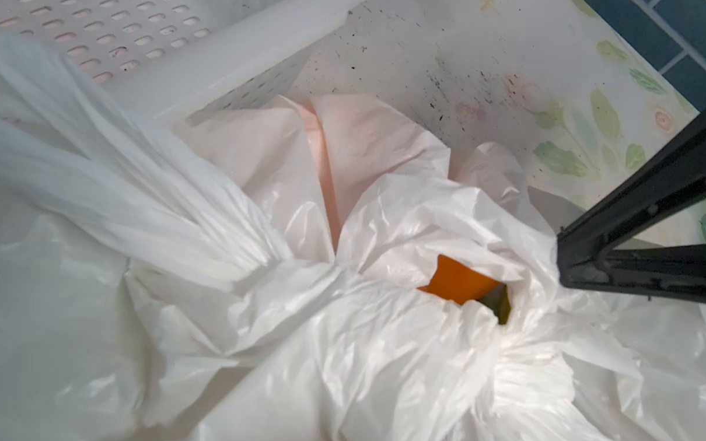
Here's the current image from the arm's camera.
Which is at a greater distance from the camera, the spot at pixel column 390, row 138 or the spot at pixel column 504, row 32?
spot at pixel column 504, row 32
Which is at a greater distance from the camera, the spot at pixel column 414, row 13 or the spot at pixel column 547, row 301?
spot at pixel column 414, row 13
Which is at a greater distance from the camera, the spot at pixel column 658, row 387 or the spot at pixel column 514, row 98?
spot at pixel column 514, row 98
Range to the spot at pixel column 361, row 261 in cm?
11.7
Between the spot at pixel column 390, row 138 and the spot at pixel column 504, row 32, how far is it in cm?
28.6
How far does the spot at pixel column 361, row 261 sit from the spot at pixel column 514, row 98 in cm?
27.6
